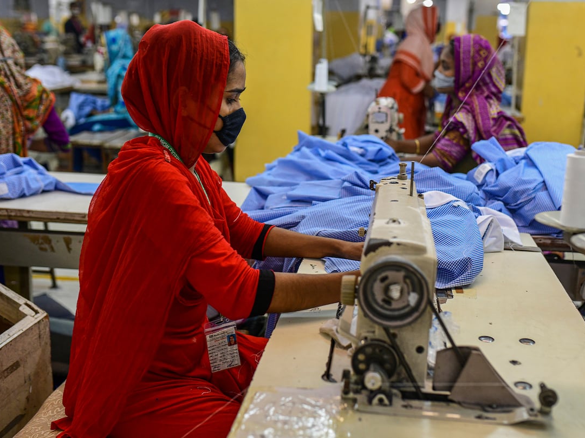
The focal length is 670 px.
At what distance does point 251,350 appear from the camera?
1.74 meters

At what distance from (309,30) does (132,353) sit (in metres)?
4.00

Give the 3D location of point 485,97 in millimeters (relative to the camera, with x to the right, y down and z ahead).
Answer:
(1054, -667, 3604)

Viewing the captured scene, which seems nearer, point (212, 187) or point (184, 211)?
point (184, 211)

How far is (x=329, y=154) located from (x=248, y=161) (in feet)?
8.63

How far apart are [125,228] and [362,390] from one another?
23.9 inches

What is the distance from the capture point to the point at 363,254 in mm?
1179

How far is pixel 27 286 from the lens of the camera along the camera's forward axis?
340 centimetres

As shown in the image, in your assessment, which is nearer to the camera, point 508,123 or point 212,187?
point 212,187

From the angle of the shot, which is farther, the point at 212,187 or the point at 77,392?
the point at 212,187

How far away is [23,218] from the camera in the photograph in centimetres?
273

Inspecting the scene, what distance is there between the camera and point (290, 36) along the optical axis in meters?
5.02

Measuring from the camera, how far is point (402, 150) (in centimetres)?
355

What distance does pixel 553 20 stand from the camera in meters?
5.22

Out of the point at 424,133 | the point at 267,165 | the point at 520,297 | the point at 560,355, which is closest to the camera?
the point at 560,355

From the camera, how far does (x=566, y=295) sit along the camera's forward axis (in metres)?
1.59

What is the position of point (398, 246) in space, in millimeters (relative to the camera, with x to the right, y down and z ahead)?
(182, 47, 1142)

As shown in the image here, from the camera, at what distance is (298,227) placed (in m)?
2.08

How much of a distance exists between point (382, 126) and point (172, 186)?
231 cm

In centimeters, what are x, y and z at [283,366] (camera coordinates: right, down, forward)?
(-2, 29, 129)

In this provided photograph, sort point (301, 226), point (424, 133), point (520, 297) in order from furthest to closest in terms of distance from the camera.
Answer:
point (424, 133) → point (301, 226) → point (520, 297)

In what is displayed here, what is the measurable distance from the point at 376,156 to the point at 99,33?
7.64 meters

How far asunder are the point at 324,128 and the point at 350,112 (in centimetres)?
70
